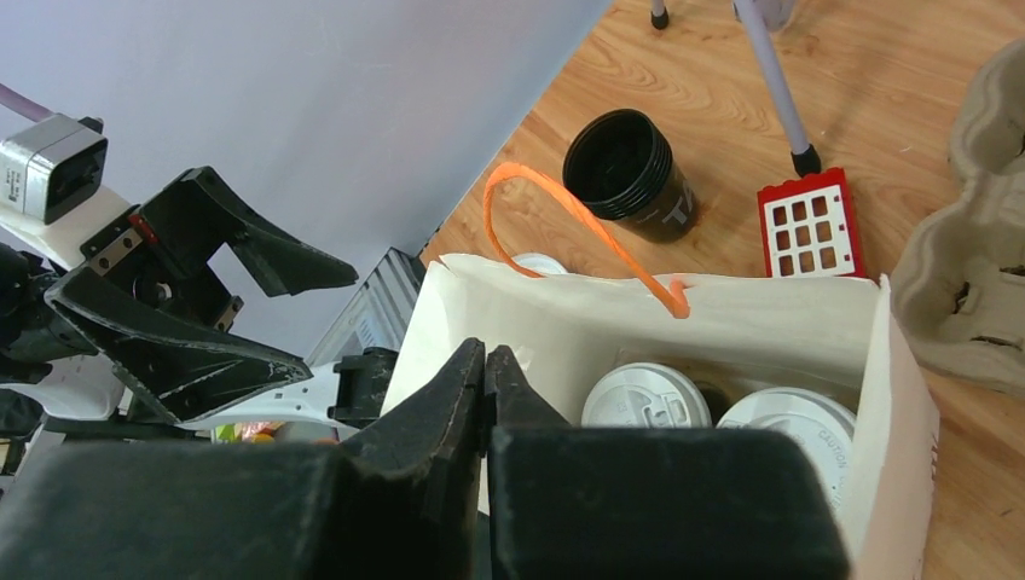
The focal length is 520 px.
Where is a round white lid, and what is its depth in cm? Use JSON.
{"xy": [646, 395], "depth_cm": 34.9}
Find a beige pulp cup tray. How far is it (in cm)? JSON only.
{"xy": [959, 274], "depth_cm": 32.1}
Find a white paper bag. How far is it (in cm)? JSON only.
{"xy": [777, 332], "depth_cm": 24.6}
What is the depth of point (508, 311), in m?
0.320
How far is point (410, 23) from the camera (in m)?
0.646
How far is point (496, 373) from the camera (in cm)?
11.3
